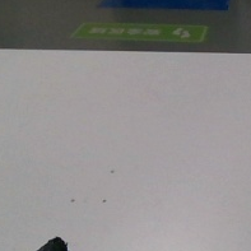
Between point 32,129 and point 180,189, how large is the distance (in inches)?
7.16

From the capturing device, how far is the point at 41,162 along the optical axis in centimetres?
46.7

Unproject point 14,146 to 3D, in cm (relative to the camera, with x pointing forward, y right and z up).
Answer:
(49.7, -9.9, -1.9)

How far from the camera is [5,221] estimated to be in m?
0.40

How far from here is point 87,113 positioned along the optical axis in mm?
541

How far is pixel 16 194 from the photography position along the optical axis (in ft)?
1.41

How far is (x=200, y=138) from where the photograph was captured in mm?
477

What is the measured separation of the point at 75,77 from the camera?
0.63 meters

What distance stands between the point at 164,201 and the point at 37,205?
0.323 ft

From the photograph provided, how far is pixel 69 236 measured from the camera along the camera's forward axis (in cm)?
37.6

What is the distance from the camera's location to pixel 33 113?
553mm

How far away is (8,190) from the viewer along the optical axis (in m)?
0.43

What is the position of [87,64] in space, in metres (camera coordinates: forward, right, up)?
(0.658, -0.045, 0.076)

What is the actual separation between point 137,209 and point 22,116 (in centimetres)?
20.5

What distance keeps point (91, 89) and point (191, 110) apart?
12.7 cm

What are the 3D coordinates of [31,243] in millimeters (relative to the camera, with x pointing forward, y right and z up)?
(373, -64, -83)

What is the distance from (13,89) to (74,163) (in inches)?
7.39
